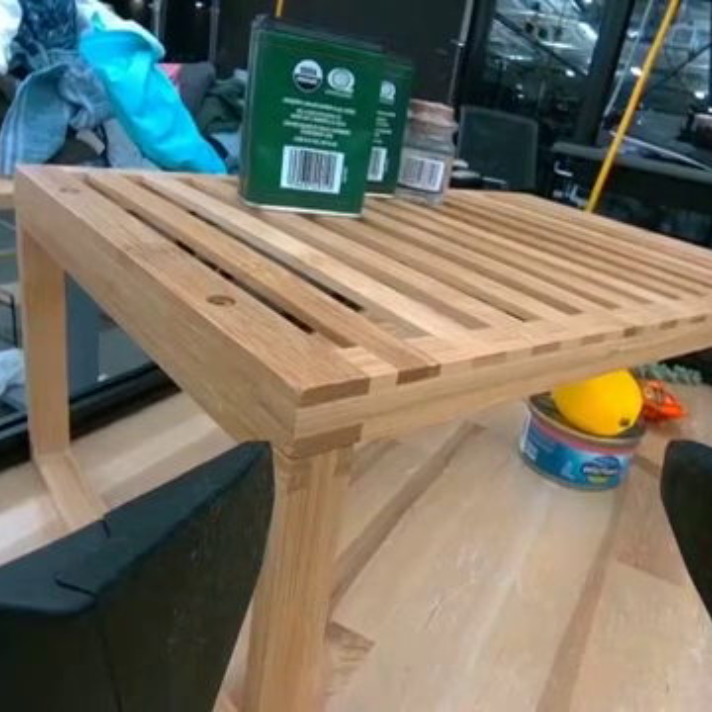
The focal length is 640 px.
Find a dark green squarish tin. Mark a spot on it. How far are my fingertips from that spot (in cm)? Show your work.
Where the fingertips would meet: at (459, 475), depth ≈ 11.0 cm
Dark green squarish tin: at (313, 86), depth ≈ 28.7 cm
Ahead = object depth − fingertip depth = 28.7 − 11.0 = 17.7 cm
Right of the fingertips ≈ -4.9 cm
Down from the fingertips ≈ -14.4 cm
Total distance = √(ahead² + right² + down²) = √(17.7² + (-4.9)² + (-14.4)²) = 23.3 cm
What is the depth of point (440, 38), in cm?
332.7
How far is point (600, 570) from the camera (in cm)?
36.7
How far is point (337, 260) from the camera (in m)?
0.233
